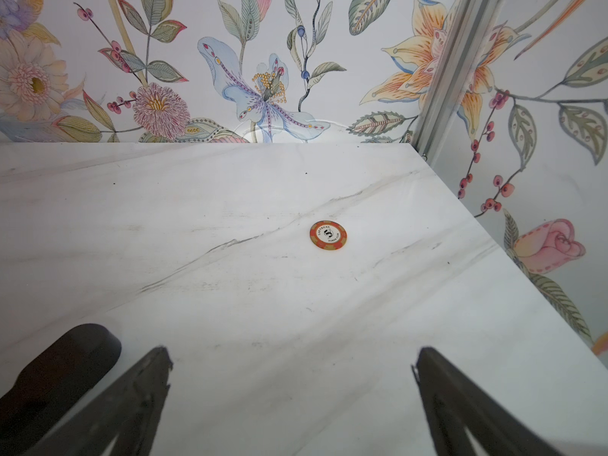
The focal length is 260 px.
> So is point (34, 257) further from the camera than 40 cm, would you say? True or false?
false
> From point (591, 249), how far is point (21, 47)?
73.1 cm
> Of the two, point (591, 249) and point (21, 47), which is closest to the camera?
point (591, 249)
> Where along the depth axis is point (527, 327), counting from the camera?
22.0 cm
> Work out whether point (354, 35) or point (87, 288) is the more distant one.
point (354, 35)
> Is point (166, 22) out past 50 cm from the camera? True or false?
false
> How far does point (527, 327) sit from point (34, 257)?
43.6 cm
